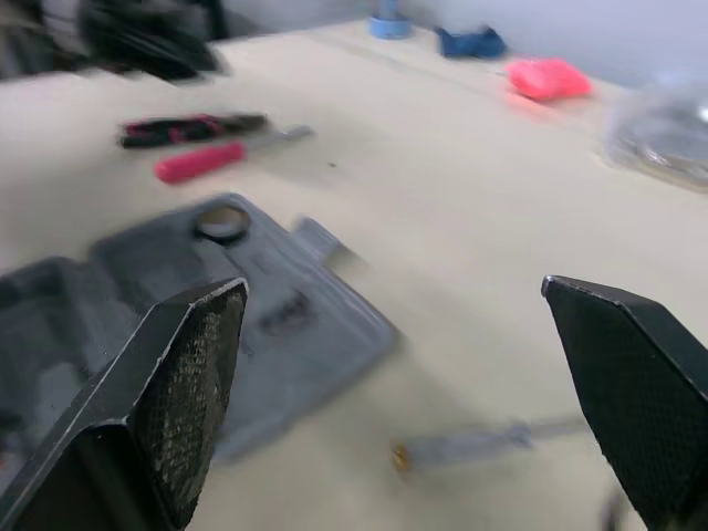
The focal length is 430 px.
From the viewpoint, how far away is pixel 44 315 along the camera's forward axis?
0.892ft

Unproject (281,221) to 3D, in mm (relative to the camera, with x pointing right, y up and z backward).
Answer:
(-58, 34, -348)

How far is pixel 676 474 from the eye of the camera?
2.42 inches

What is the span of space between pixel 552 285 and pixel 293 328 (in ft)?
0.608

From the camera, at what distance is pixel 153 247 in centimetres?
31.9

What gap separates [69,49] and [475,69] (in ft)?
1.685

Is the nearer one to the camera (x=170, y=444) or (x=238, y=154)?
(x=170, y=444)

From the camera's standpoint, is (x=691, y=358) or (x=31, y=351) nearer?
(x=691, y=358)

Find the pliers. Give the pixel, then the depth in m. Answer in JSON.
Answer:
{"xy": [194, 129], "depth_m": 0.452}

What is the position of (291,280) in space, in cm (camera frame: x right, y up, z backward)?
(-4.1, -1.1, -28.8)

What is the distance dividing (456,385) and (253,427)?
0.352ft

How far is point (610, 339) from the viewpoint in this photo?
0.076 metres

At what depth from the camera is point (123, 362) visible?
0.203ft

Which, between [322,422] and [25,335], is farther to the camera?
[25,335]

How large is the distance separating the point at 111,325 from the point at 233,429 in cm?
10.4

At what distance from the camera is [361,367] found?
9.06 inches

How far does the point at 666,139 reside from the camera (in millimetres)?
435

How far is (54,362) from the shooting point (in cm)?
24.3
